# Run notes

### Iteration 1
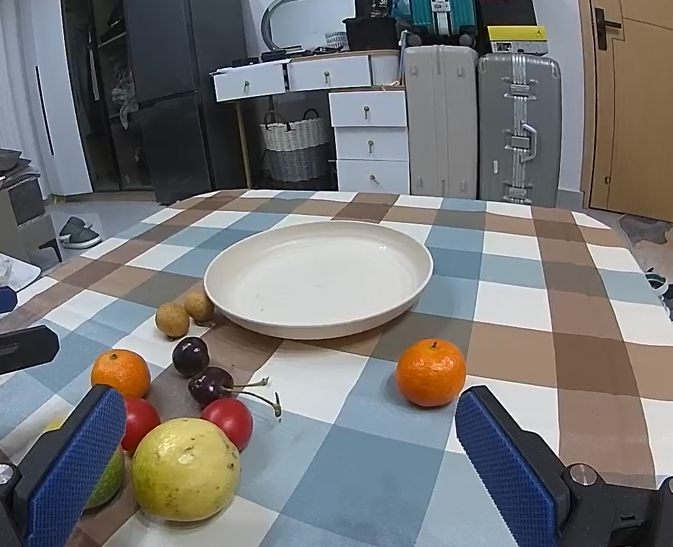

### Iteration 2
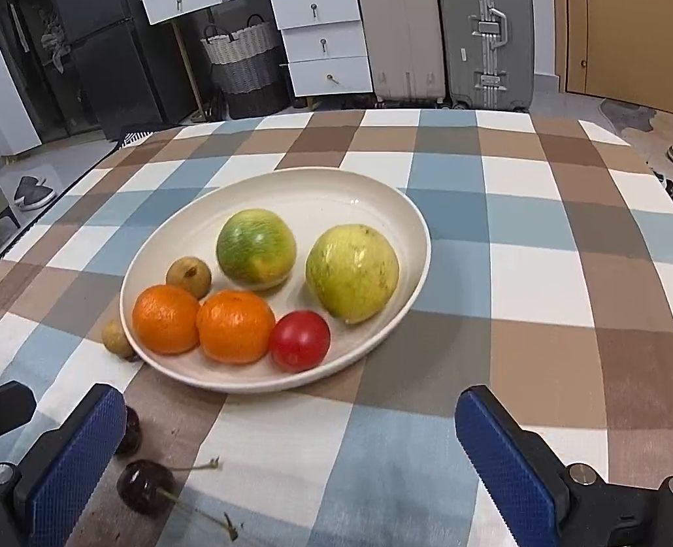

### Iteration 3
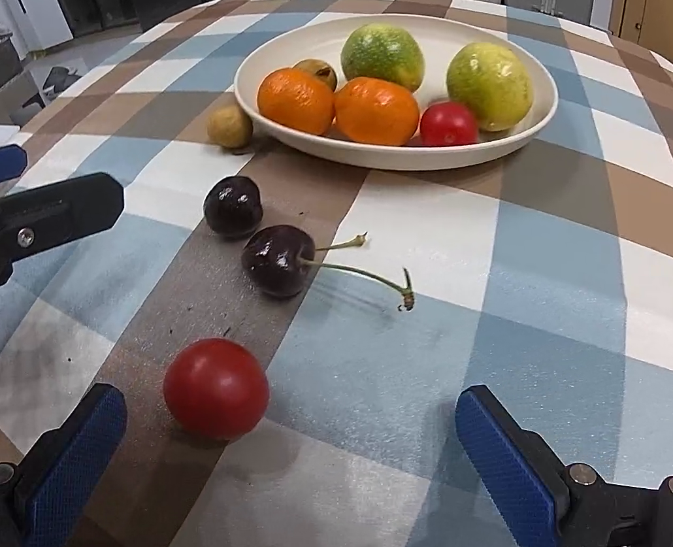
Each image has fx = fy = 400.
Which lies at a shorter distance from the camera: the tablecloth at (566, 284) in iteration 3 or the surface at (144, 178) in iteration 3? tablecloth at (566, 284) in iteration 3
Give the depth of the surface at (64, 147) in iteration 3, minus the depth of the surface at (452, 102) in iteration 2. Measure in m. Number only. -1.32
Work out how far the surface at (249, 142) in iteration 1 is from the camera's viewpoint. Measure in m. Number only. 2.29
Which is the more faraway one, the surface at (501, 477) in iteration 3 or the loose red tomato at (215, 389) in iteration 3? loose red tomato at (215, 389) in iteration 3
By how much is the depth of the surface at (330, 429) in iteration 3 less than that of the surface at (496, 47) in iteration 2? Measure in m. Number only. 1.18
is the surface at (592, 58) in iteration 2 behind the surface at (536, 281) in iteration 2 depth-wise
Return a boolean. True
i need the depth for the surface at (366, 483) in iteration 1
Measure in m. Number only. 0.19
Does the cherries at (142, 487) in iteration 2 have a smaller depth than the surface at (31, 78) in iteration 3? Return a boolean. True
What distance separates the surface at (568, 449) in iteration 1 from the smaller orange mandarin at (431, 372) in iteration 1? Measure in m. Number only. 0.10
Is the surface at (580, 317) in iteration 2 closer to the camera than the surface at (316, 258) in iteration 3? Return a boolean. False
